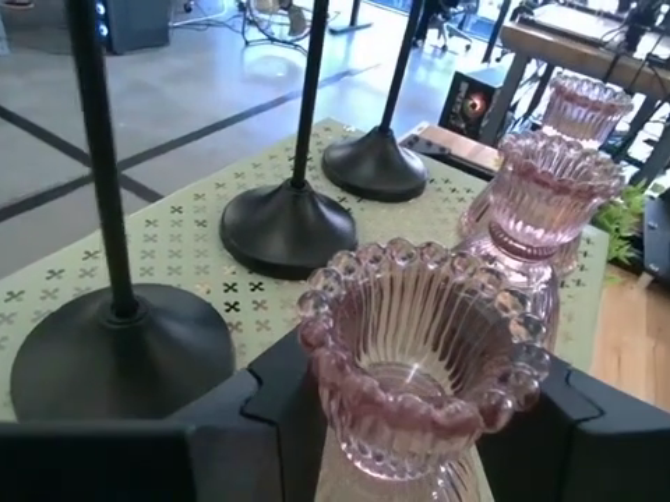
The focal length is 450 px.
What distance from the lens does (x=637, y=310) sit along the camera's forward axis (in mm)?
449

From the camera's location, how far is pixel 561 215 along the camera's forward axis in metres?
0.14

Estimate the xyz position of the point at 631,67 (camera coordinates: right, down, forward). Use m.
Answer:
(0.942, -0.583, 1.388)

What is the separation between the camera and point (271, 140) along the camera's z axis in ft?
8.14

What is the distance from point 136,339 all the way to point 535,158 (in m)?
0.13

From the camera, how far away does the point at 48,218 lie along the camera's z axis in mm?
1717

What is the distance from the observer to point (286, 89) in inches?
119.98

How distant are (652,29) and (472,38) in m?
2.50

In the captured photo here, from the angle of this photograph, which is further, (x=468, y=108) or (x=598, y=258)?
(x=468, y=108)

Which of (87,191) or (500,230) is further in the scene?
(87,191)

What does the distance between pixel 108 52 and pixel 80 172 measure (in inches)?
57.12

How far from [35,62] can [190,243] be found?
3234 mm

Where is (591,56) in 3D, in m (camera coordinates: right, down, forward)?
(0.822, -0.626, 1.411)

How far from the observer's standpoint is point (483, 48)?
380.8 centimetres

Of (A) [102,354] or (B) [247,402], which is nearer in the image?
(B) [247,402]

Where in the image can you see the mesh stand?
(17, 314)

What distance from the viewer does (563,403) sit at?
0.06 m

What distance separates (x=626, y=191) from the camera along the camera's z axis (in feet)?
1.03
